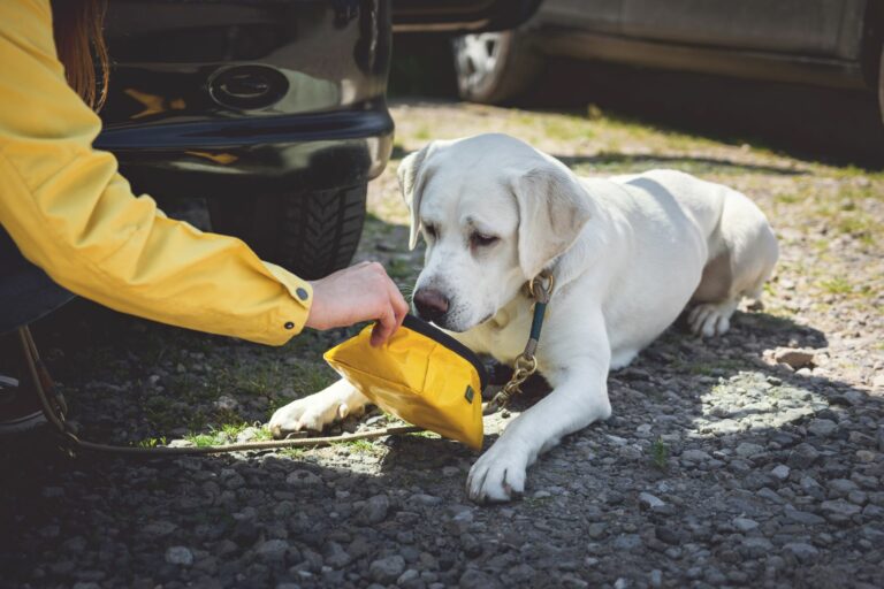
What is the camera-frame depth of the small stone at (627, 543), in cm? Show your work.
Edges: (613, 541), (641, 542)
True span across the view ≈ 6.6 cm
Span in the image = √((641 − 613)² + (542 − 541)²) = 28 px
Focal length ≈ 1010 px
Depth = focal length × true span / span in the image = 1010 × 6.6 / 28 = 238.1 cm
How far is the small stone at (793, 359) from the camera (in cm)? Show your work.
Edges: (772, 357), (814, 359)
True span across the view ≈ 15.1 cm
Span in the image = √((814 − 772)² + (359 − 357)²) = 42 px
Depth = focal length × true span / span in the image = 1010 × 15.1 / 42 = 363.1 cm
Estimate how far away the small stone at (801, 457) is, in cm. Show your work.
Edges: (788, 456), (819, 456)
True span across the view ≈ 8.7 cm
Span in the image = 819 − 788 = 31 px
Depth = focal length × true span / span in the image = 1010 × 8.7 / 31 = 283.5 cm
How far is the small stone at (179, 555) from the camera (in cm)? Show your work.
Edges: (165, 555), (193, 555)
True span across the view ≈ 6.4 cm
Span in the image = 193 − 165 = 28 px
Depth = focal length × true span / span in the image = 1010 × 6.4 / 28 = 230.9 cm
